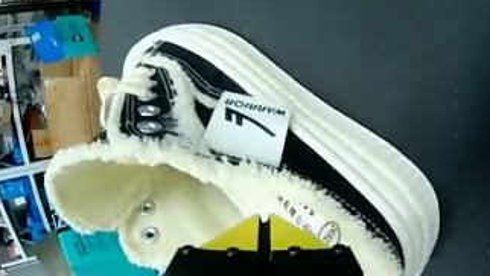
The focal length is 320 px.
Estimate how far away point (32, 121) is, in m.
2.335
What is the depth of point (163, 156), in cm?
11.8
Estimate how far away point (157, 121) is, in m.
0.142
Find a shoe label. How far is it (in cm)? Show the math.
Location: (247, 128)
Endpoints: (212, 118), (285, 137)
Size in the image = sqrt((285 - 212)^2 + (137 - 118)^2) = 75 px
Physical size: about 3.4 cm
Depth = focal length * physical size / size in the image = 320 * 3.4 / 75 = 14.5 cm
